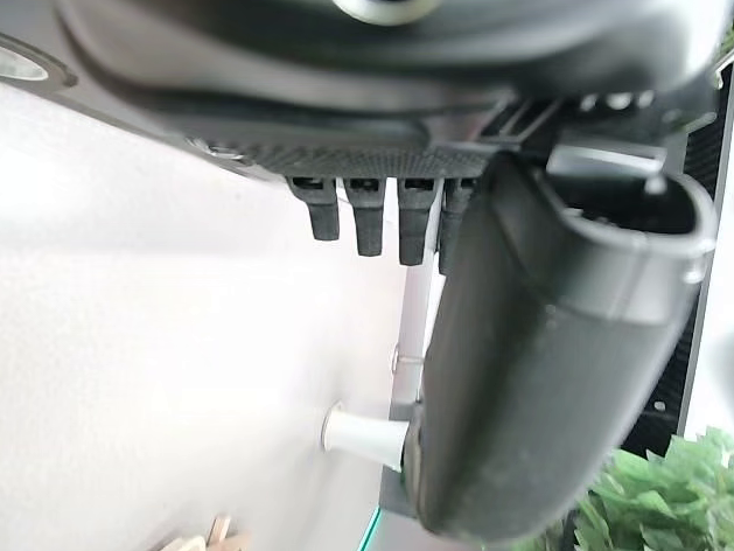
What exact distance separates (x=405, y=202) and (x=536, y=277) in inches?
2.89

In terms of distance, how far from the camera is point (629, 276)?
0.04m

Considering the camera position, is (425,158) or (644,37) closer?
(644,37)

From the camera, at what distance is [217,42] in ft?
0.15

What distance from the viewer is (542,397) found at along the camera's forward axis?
56 millimetres

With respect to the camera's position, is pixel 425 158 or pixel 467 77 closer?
pixel 467 77

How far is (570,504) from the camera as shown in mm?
67

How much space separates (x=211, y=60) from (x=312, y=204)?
104mm

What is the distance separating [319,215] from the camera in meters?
0.16

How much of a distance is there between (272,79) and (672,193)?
63 millimetres

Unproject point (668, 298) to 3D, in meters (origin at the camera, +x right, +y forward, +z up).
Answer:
(0.042, 0.047, -0.003)

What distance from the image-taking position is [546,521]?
0.07 meters

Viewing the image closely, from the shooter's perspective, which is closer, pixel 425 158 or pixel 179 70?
pixel 179 70

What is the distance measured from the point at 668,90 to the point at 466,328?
0.04 metres

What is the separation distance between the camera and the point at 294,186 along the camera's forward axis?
0.438 feet

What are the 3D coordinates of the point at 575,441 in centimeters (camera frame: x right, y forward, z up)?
(3.6, 5.8, -2.9)

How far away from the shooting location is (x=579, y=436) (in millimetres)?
58

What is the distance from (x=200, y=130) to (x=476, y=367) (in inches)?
2.46

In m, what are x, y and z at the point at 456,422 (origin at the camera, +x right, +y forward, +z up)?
(0.018, 0.066, -0.028)

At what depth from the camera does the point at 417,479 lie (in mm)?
81
